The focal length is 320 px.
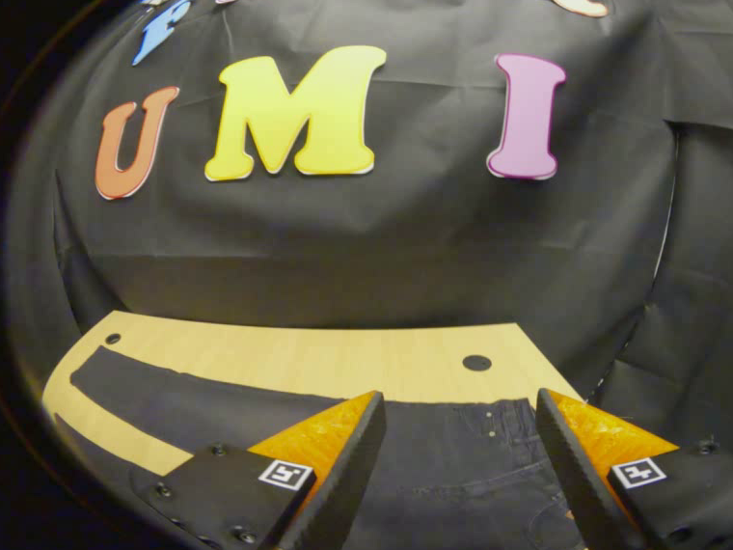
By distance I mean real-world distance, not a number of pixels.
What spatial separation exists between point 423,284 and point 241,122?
551mm

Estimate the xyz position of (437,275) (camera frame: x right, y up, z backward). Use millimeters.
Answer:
(147, -1, -632)

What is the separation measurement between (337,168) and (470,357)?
46.7 centimetres

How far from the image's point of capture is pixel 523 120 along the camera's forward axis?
499mm

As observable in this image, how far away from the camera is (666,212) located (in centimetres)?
52.2

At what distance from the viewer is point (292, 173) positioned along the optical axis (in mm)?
555

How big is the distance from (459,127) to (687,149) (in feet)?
2.204

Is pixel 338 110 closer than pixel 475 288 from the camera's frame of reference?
Yes

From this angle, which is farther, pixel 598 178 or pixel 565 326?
pixel 565 326

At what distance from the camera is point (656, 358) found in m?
0.581

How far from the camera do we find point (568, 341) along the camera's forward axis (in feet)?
2.242

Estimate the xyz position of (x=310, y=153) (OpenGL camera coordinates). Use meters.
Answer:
(-0.120, 0.252, -0.541)

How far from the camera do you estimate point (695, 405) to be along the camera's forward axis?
41.1 cm

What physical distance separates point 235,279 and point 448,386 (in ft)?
1.650

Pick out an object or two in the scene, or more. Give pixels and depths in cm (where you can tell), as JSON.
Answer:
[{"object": "leg", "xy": [178, 398]}, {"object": "jeans", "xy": [458, 483], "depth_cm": 25.6}]

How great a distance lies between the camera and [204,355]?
58.8cm

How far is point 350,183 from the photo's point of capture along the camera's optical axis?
1.828ft
